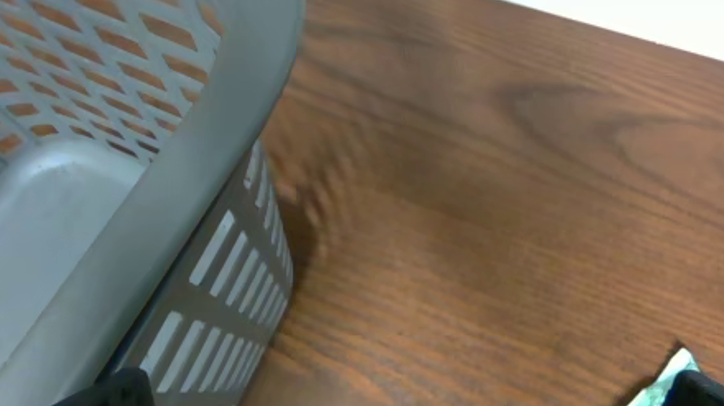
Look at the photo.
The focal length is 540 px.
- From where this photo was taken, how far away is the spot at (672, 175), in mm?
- Somewhere near 397 millimetres.
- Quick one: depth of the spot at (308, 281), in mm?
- The camera is 389 millimetres from the spot at (308, 281).
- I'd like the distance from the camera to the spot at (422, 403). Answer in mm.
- Its depth is about 353 millimetres.
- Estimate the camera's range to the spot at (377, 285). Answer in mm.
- It's about 384 millimetres away.
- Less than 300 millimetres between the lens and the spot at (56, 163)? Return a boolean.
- false
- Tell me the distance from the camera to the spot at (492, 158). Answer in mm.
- Roughly 413 millimetres.
